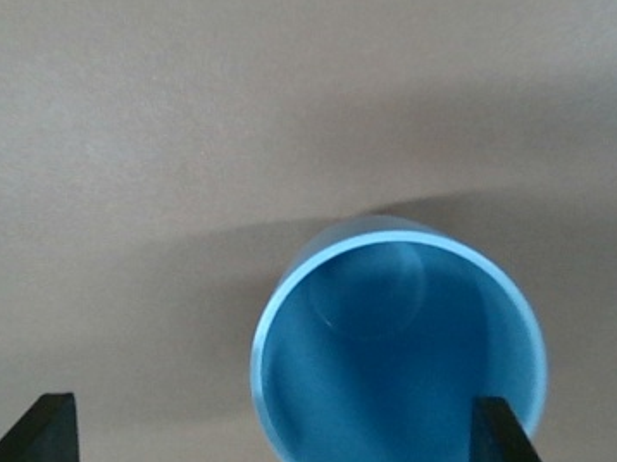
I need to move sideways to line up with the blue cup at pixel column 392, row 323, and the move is 42 mm to the right.
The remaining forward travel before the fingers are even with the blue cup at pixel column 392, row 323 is 117 mm.
